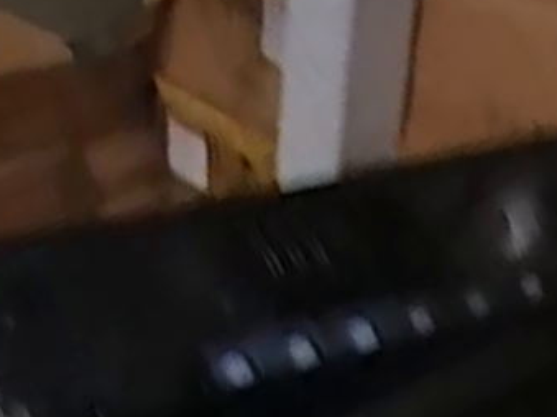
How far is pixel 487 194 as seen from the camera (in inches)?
16.86

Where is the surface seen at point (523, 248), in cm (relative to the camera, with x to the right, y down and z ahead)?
(7.7, 1.3, 41.1)

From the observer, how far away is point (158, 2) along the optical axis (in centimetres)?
178.0

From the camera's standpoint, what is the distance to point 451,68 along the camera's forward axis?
135.9 centimetres

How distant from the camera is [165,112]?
6.283 feet

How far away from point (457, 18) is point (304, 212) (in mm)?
973

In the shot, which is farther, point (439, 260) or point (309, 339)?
point (439, 260)

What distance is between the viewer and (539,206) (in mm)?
425

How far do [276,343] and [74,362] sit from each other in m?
0.07

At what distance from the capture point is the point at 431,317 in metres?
0.38

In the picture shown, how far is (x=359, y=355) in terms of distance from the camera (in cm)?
35.9

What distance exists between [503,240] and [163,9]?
4.659ft

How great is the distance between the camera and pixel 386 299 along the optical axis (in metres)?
0.38

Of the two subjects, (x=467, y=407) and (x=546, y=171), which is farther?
(x=546, y=171)

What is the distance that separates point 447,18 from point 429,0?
0.03 metres

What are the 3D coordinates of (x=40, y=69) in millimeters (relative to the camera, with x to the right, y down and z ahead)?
(-303, -177, 1605)

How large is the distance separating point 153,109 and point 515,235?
152.5 centimetres

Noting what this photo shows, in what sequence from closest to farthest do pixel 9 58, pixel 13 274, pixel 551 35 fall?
pixel 13 274 → pixel 551 35 → pixel 9 58

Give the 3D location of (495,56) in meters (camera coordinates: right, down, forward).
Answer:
(0.221, -0.156, 1.334)

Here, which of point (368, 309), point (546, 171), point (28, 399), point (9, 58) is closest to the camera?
point (28, 399)

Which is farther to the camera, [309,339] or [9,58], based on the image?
[9,58]

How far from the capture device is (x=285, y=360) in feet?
1.14
